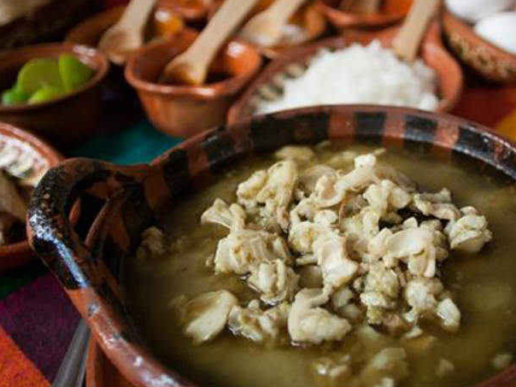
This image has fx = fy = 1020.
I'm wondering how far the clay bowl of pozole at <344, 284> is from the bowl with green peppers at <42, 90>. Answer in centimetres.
25.1 centimeters
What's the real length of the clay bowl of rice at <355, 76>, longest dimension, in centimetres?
12.5 centimeters
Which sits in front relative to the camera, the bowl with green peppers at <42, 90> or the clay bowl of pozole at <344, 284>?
The clay bowl of pozole
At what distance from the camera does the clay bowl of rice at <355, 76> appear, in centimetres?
54.4 centimeters
